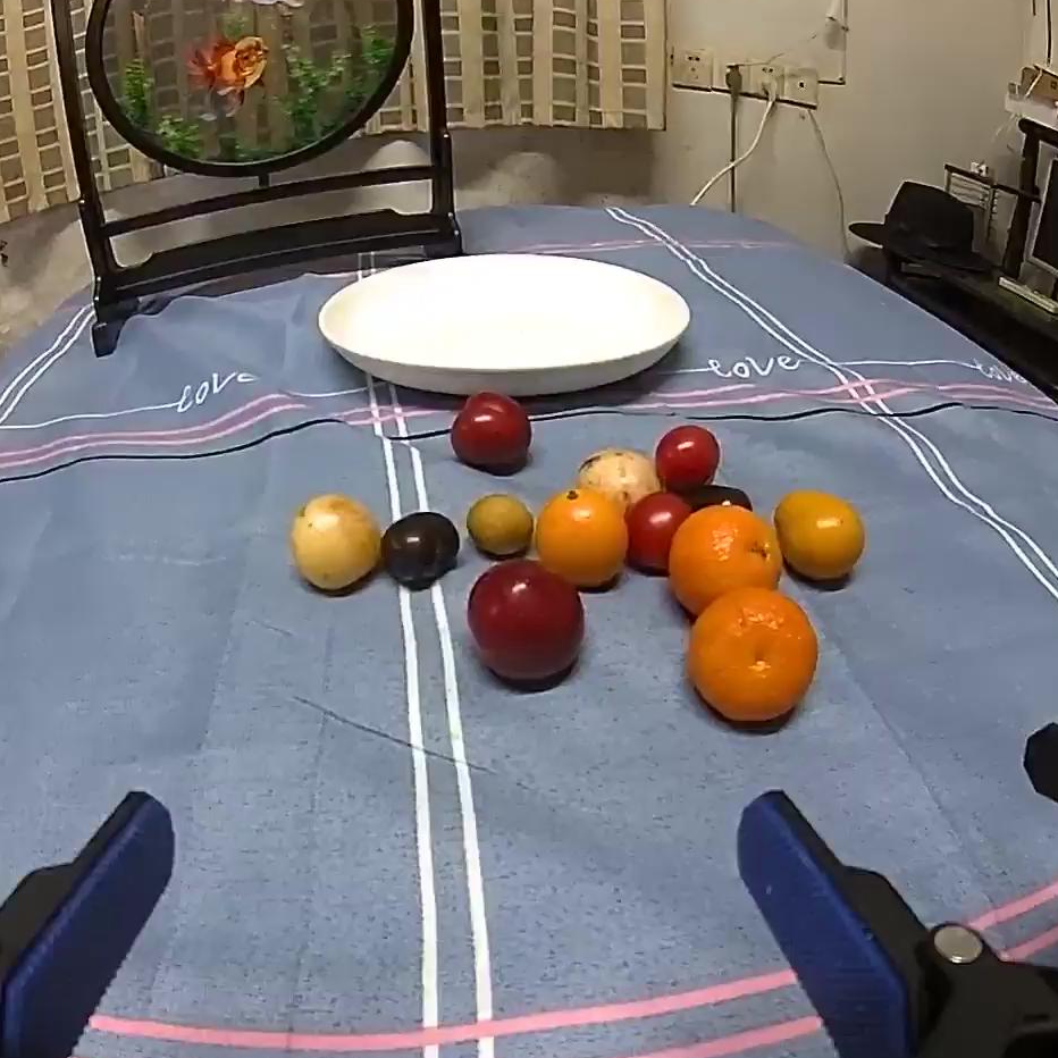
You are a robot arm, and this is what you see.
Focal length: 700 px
How much is the width of the dark red apple at (525,616)? In centimetres, please. Answer in JSON.
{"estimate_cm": 3.8}
Between the orange at (752,652) and the dark red apple at (525,616), how far is it? In centimetres, please. Answer in JSON.
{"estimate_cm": 7.4}
Of the orange at (752,652) and the white plate, which lies nearer to the camera? Answer in JSON.
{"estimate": "orange"}
